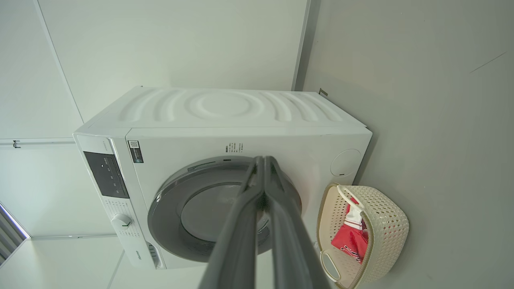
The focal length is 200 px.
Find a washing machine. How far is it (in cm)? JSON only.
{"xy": [170, 143], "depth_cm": 50.0}
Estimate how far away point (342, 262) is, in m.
0.606
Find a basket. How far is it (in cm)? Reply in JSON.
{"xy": [384, 217], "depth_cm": 44.5}
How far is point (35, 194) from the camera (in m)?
1.185
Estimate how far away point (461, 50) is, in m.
0.343
